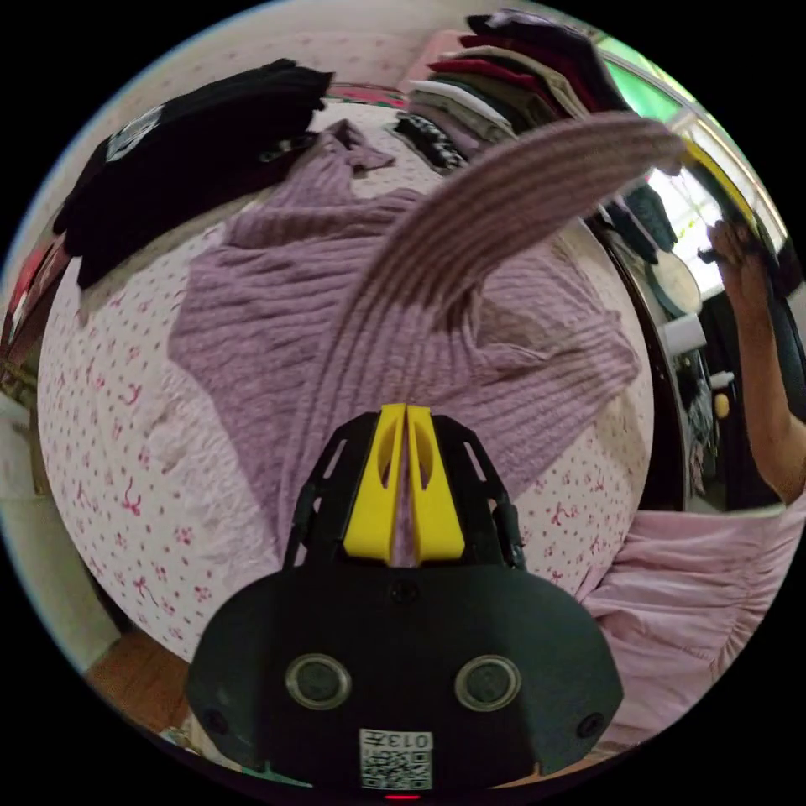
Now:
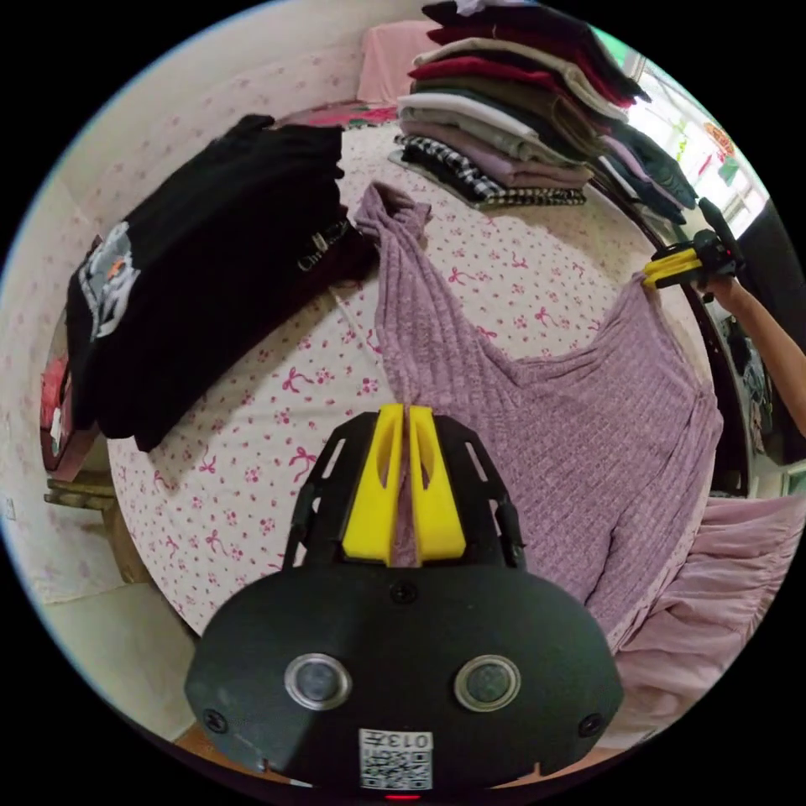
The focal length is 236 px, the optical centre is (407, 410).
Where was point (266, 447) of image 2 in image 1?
[166, 284]
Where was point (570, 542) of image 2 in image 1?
hidden
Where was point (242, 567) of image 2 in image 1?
[98, 402]
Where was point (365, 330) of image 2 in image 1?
hidden
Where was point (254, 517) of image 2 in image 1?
[127, 347]
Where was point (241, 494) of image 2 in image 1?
[128, 325]
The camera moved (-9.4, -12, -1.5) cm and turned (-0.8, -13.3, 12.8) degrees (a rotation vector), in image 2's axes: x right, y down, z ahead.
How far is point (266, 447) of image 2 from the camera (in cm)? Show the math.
In image 1: (166, 284)
Lens distortion: too large to triangulate
Depth by eye ≈ 22.3 cm
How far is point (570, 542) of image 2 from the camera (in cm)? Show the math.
In image 1: hidden, so can't triangulate
Depth by eye ≈ 19.8 cm
